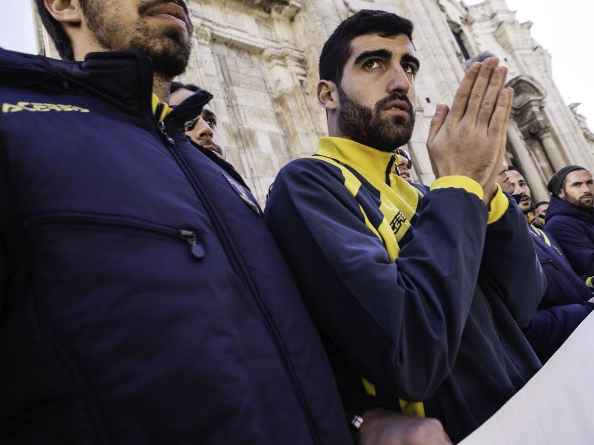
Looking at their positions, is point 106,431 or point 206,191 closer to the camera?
point 106,431

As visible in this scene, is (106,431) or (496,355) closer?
(106,431)

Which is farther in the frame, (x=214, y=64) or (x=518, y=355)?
(x=214, y=64)

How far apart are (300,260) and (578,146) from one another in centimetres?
1893

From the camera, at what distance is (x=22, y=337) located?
73cm

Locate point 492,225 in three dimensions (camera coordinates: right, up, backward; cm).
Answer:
(71, -1, -135)

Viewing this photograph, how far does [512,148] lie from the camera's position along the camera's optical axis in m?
14.7

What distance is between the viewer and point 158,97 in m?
1.39

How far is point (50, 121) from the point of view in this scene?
89cm

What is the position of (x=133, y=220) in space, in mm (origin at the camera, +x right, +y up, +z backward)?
(-345, 5, -838)

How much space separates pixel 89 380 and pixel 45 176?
0.40 metres

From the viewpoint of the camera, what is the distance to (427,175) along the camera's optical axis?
934 cm

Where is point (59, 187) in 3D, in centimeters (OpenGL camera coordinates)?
(-47, 7, -79)

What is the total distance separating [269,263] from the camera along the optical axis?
3.50ft

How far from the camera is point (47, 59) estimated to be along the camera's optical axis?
1.05 m

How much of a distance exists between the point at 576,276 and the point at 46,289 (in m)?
3.12

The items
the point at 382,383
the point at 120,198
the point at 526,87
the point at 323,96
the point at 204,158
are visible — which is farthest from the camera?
the point at 526,87

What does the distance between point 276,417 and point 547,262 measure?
7.74 feet

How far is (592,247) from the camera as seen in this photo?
361 cm

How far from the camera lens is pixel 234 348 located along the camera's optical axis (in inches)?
32.1

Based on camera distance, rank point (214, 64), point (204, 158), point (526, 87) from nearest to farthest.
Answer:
point (204, 158)
point (214, 64)
point (526, 87)

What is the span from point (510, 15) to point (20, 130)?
87.0 ft

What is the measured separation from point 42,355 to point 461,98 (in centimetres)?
142
